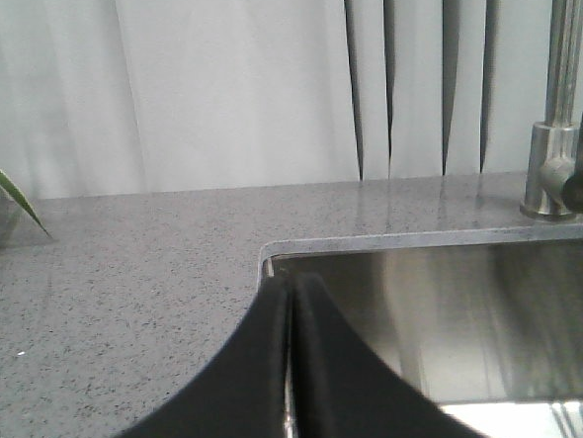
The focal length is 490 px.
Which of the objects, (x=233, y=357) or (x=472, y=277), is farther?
(x=472, y=277)

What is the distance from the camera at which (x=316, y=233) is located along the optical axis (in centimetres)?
48.7

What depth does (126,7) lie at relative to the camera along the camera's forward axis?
21.33 inches

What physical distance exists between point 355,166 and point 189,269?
27.9 centimetres

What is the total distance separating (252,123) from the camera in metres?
0.60

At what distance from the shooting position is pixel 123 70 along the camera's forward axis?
567 mm

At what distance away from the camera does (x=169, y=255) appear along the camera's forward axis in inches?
18.00

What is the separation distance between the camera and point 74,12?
54.2 cm

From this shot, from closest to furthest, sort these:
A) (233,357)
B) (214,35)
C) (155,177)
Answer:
(233,357)
(214,35)
(155,177)

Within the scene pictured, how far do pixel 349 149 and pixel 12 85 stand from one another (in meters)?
0.41

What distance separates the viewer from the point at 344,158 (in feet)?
2.02

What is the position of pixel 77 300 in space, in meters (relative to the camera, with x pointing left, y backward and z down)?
(0.169, -0.390, 0.064)

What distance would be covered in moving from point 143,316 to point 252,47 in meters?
0.35

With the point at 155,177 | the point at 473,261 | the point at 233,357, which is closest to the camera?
the point at 233,357

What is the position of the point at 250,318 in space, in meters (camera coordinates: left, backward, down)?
(0.008, -0.095, 0.019)

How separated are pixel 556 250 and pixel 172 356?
374 millimetres

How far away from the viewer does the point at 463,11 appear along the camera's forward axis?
0.55 metres

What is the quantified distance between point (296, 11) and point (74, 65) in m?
0.27

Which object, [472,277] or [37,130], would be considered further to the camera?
[37,130]

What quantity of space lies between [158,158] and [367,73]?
0.28 metres

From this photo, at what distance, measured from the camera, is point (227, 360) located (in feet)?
0.27

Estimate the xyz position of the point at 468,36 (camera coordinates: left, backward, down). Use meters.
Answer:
(-0.205, -0.560, -0.212)

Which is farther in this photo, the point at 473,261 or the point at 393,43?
the point at 393,43
